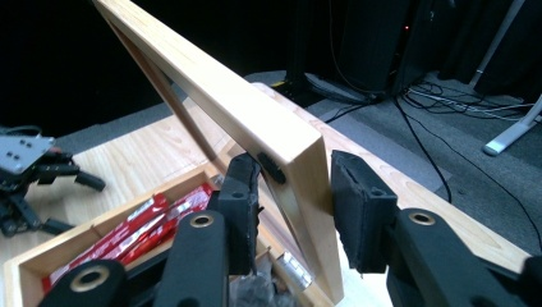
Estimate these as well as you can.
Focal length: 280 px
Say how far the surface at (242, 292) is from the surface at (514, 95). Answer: Looks like 7.0 ft.
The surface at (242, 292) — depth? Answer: The camera is 0.8 ft from the surface at (242, 292).
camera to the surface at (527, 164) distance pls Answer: The camera is 4.4 ft from the surface at (527, 164).
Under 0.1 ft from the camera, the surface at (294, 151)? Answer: nope
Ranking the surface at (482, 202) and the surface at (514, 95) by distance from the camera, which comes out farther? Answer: The surface at (514, 95) sits farther back.
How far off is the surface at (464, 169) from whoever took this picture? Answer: Around 4.3 ft.
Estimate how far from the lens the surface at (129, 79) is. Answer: It's roughly 4.9 ft from the lens.
